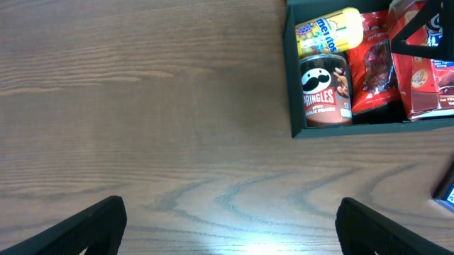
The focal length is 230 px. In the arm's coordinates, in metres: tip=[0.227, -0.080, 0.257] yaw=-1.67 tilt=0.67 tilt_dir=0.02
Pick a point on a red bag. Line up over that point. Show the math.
Red bag: pixel (376, 92)
Going straight down, the gripper lands at: (244, 185)
Offset right in the image: about 0.187 m
Offset up in the image: about 0.129 m
Image right, in the arm's axes = (cos(yaw), sin(yaw)) = (cos(-1.67), sin(-1.67)) = (-0.099, -0.995)
Image up, in the arm's axes = (-sin(yaw), cos(yaw)) = (0.995, -0.099)
Move = offset right * image right + offset up * image up = 0.187 * (-0.099, -0.995) + 0.129 * (0.995, -0.099) = (0.110, -0.199) m
Goal = tip + move = (0.227, -0.080) + (0.110, -0.199) = (0.337, -0.279) m
Distance to move = sqrt(0.110^2 + (-0.199)^2) = 0.227 m
Lined up already (within 0.02 m)? 0.227 >= 0.02, so no
